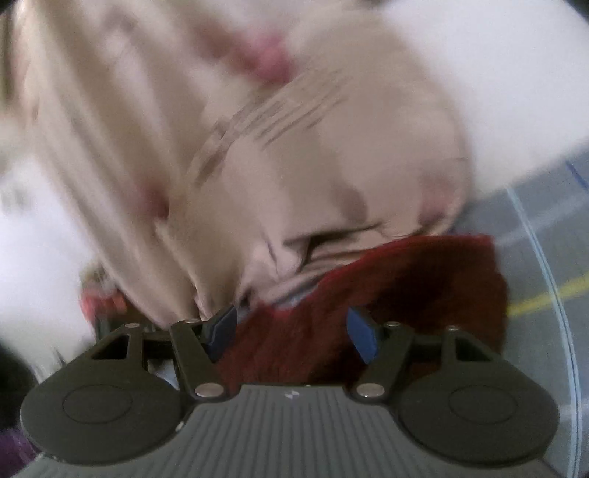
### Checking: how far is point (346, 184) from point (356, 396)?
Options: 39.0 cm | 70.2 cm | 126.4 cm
39.0 cm

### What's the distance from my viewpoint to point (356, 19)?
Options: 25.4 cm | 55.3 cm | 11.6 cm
25.4 cm

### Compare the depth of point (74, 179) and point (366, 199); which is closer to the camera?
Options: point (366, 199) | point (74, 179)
point (366, 199)

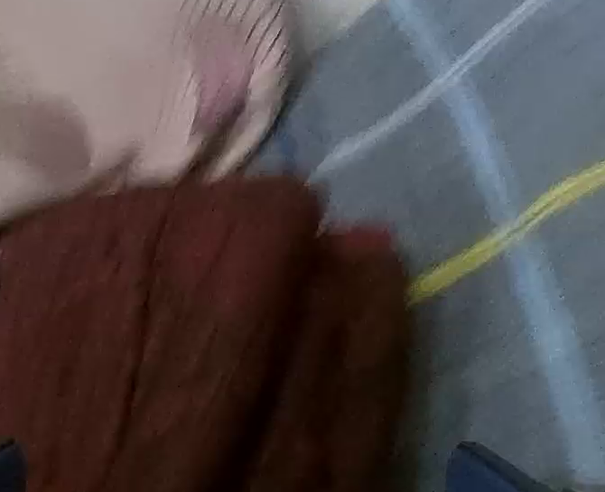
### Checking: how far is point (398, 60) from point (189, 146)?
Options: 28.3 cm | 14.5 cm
14.5 cm

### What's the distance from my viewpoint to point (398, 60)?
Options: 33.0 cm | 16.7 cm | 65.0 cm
33.0 cm

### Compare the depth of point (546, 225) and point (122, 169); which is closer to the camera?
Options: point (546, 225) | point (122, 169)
point (546, 225)

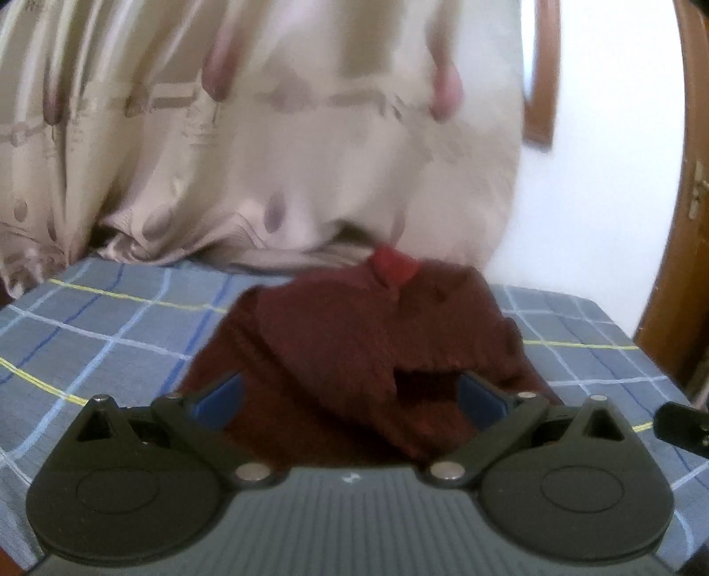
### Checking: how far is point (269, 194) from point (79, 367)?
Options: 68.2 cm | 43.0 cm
43.0 cm

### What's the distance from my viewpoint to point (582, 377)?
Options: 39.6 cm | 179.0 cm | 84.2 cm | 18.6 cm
39.6 cm

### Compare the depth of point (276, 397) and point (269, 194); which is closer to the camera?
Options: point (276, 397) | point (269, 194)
point (276, 397)

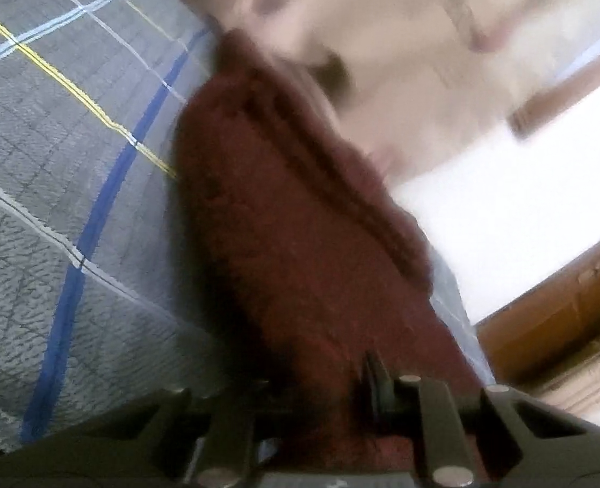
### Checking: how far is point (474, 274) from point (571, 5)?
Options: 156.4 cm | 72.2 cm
72.2 cm

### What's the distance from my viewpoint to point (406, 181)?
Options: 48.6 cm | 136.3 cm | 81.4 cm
81.4 cm

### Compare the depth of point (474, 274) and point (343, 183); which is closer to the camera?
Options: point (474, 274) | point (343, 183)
point (343, 183)

